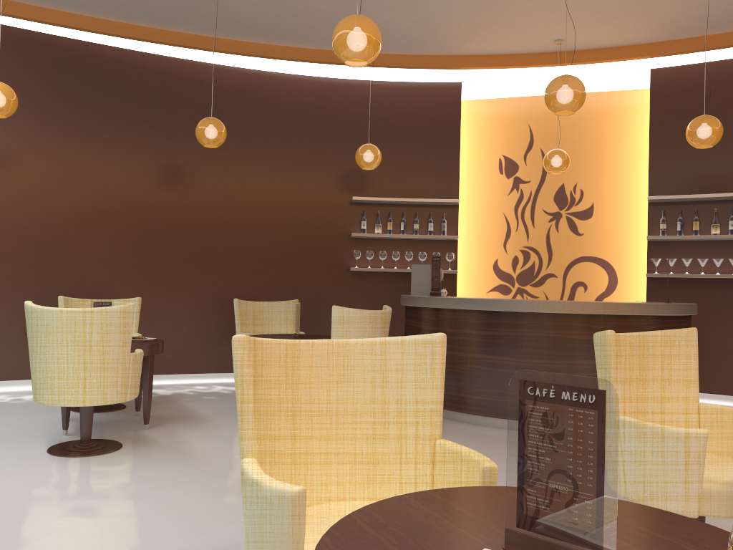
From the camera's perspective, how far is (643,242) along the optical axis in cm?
806

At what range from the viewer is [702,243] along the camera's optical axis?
23.2 ft

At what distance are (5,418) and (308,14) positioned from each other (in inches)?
188

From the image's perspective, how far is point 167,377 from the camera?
7.45m

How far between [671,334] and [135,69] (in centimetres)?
644

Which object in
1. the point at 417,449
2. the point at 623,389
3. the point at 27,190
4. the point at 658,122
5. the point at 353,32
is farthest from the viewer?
the point at 658,122

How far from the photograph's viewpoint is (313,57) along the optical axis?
757cm

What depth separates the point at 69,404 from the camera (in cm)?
408

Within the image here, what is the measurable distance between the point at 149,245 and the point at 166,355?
129 centimetres

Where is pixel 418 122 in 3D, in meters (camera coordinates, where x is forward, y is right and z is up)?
(8.06, 0.66, 1.94)

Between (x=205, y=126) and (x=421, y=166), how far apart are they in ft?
9.83

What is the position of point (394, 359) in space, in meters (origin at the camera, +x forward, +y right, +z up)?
(2.15, 0.10, -0.28)

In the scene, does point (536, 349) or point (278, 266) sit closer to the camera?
point (536, 349)

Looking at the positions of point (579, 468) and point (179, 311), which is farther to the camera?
point (179, 311)

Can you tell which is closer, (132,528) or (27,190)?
(132,528)

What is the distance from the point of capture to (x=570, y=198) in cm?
834

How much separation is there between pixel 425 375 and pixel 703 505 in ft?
3.94

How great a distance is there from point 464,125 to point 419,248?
79.2 inches

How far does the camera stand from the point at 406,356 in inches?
84.3

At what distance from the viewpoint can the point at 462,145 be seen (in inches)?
346

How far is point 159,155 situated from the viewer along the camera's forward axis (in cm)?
734

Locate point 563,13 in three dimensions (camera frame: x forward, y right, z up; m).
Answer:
(6.45, 2.00, 2.65)

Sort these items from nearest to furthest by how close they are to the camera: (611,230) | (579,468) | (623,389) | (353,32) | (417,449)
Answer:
(579,468), (417,449), (623,389), (353,32), (611,230)
